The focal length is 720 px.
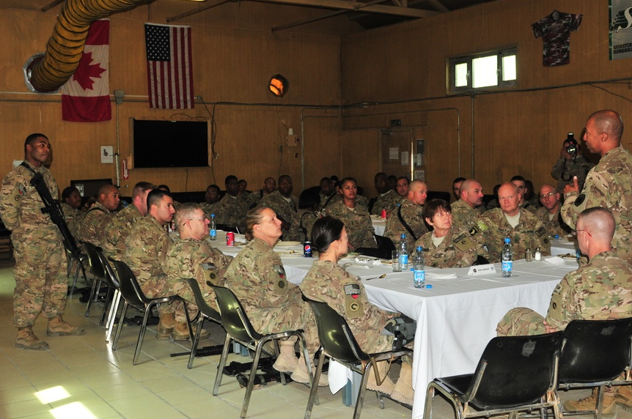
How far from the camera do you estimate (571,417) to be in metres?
4.55

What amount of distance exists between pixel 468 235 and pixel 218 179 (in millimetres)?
10843

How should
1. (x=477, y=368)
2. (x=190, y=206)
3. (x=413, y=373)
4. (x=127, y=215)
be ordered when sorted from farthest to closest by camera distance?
(x=127, y=215) → (x=190, y=206) → (x=413, y=373) → (x=477, y=368)

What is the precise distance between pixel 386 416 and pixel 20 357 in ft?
11.4

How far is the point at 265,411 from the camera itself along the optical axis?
481cm

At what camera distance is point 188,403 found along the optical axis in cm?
501

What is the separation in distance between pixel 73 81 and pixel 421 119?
704cm

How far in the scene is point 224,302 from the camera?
4.78 meters

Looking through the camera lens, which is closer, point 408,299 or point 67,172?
point 408,299

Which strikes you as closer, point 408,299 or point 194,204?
point 408,299

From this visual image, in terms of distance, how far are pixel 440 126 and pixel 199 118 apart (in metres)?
5.16

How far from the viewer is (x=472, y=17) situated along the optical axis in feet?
45.1

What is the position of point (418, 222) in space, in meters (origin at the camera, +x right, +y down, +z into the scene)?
(1.09, 0.14, 7.69)

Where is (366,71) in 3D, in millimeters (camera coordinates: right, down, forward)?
(1159, -3190, 16552)

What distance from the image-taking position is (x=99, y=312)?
325 inches

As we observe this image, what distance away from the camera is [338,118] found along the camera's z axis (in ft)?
57.2

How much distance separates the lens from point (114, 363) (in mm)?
6096

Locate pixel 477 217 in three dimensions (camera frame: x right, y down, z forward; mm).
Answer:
(1500, 78, 6669)

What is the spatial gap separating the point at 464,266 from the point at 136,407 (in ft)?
8.68

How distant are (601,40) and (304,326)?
29.1ft

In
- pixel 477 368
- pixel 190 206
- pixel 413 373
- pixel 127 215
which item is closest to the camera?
pixel 477 368

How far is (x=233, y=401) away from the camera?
16.6ft

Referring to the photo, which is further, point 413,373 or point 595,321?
point 413,373
